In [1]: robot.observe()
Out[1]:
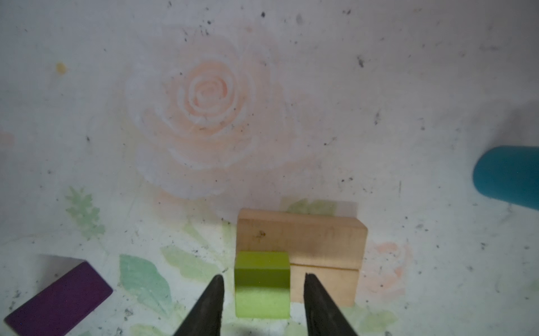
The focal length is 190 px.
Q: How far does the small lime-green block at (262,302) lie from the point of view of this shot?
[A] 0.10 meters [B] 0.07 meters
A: A
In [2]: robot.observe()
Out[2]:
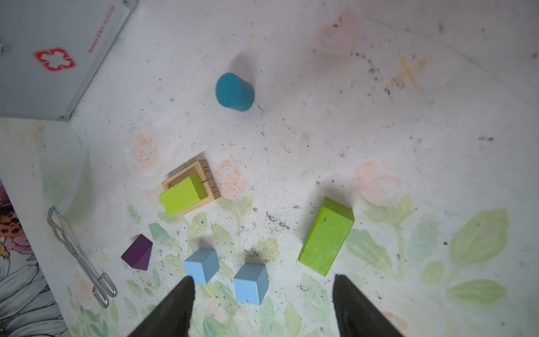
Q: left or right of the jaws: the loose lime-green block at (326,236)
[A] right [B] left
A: A
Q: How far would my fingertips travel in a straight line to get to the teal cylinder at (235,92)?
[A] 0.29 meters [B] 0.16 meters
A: B
